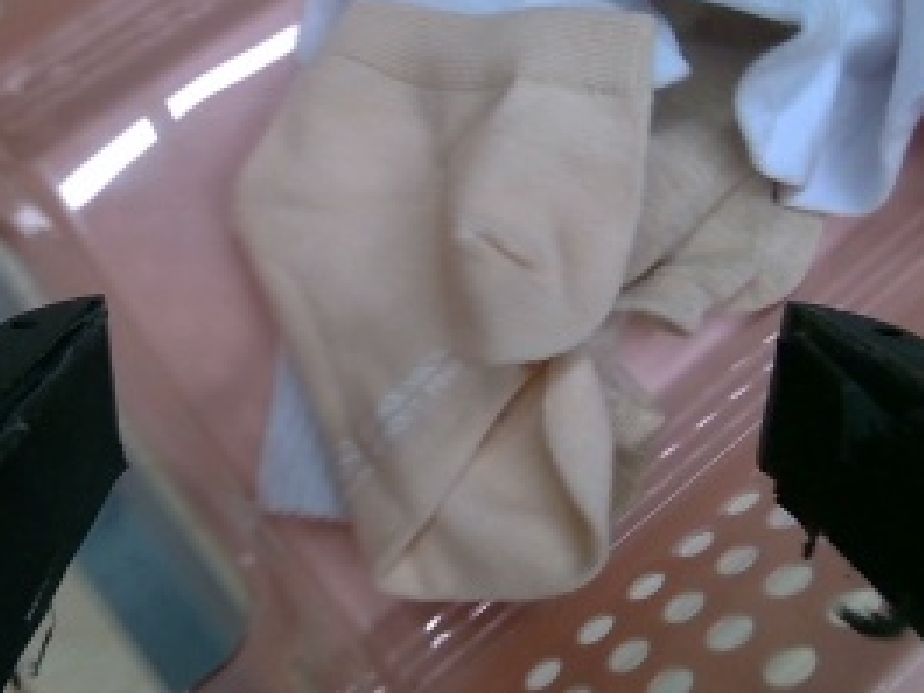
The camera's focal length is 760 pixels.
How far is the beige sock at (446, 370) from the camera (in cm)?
16.4
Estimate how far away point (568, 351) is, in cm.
15.8
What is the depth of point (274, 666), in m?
0.113
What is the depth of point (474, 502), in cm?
15.9
